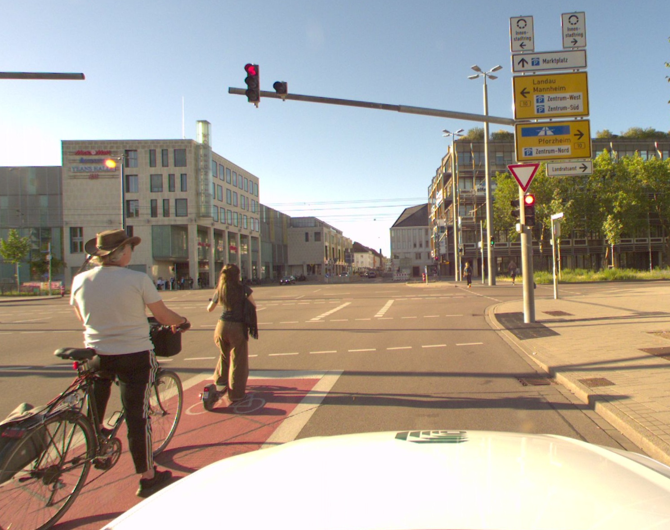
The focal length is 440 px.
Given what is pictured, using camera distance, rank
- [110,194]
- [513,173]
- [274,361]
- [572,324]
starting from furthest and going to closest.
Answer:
1. [110,194]
2. [513,173]
3. [572,324]
4. [274,361]

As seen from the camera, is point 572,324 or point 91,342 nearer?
point 91,342

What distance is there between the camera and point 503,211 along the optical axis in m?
54.1

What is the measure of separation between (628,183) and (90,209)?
2963 inches

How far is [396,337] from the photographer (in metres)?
9.35

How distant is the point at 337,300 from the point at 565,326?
12.7 meters

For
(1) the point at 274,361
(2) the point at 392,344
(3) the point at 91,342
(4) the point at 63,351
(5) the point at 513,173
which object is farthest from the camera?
(5) the point at 513,173

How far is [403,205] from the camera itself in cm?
3696

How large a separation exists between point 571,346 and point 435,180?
7146 cm

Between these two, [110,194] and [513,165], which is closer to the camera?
[513,165]

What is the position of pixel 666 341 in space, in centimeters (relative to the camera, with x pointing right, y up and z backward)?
(570, -132, -655)

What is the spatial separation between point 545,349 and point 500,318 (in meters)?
4.72

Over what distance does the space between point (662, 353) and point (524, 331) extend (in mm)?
3298

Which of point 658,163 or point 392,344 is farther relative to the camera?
point 658,163

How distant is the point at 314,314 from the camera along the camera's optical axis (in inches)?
594

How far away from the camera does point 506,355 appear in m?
6.94

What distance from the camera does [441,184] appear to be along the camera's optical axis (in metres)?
67.6

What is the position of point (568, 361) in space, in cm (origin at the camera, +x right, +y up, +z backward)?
(353, -145, -605)

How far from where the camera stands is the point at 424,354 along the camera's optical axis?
7466 mm

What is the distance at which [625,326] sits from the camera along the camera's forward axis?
8.34 m

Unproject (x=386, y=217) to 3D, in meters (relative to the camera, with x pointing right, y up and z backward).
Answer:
(4.61, 4.00, -36.97)

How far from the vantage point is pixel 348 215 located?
3422 cm

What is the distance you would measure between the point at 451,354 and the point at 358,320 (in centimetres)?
551
